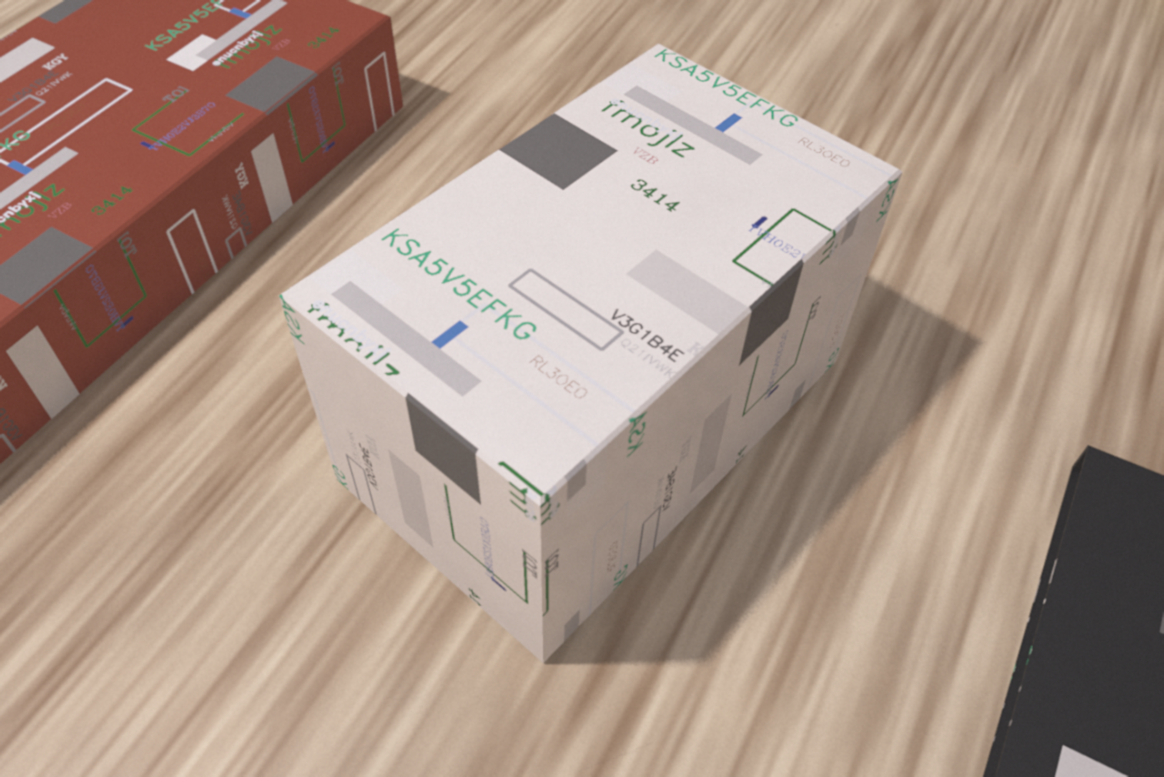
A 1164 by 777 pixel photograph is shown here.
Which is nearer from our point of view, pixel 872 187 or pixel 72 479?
pixel 872 187

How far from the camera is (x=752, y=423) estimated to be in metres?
0.243

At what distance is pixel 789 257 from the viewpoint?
0.668 feet

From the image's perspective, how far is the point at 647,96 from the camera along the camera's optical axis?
235 millimetres

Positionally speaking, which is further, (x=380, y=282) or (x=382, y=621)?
(x=382, y=621)

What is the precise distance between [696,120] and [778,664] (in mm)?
124

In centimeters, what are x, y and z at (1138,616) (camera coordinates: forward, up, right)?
(21.9, -5.0, 12.1)

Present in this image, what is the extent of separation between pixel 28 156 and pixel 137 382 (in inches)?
2.62

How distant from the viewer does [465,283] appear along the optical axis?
7.76 inches

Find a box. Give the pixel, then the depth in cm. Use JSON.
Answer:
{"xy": [587, 332], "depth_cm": 19.0}

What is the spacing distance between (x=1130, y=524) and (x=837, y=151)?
4.34 inches

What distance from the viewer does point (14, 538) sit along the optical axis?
9.31 inches

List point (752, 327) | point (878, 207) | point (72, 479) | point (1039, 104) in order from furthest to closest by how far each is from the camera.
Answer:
1. point (1039, 104)
2. point (72, 479)
3. point (878, 207)
4. point (752, 327)

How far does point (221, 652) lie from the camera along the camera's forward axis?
0.220m

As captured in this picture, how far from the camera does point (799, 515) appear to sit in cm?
24.5

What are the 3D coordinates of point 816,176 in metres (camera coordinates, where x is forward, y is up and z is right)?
(0.219, 0.046, 0.051)

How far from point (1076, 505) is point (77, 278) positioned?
245mm

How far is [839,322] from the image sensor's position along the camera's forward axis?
254 millimetres
